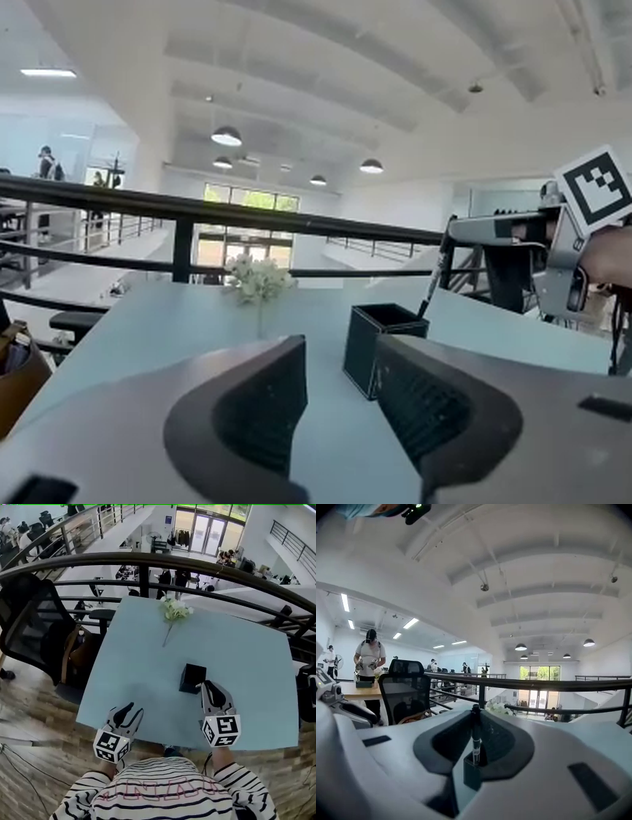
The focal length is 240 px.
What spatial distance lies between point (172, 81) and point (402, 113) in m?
4.978

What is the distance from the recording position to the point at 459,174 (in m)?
4.225

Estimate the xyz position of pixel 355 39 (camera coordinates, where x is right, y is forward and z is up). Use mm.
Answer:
(508, 2700, 3160)

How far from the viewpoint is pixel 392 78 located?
347.0 centimetres

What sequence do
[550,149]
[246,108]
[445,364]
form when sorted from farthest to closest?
1. [246,108]
2. [550,149]
3. [445,364]

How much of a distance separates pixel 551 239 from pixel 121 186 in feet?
17.838

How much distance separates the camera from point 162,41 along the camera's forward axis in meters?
2.723

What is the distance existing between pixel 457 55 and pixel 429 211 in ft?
10.547

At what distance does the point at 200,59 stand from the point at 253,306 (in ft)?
15.484

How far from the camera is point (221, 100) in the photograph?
14.534 feet

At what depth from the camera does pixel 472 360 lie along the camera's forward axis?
0.067 meters

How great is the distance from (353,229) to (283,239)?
6.216m

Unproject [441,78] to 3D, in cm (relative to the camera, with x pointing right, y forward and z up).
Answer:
(216.1, 315.2, 300.6)

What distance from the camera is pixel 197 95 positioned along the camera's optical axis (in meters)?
4.239

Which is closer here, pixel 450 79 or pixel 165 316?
pixel 165 316

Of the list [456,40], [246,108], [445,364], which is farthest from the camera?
[246,108]

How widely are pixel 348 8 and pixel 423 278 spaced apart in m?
3.470

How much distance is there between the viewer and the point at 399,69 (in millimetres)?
3082

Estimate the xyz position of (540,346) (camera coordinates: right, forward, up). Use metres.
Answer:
(0.567, 0.455, -0.268)

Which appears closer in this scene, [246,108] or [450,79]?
[450,79]

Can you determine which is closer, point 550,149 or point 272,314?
point 272,314

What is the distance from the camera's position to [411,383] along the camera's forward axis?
3.11 inches

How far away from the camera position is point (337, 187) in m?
6.863
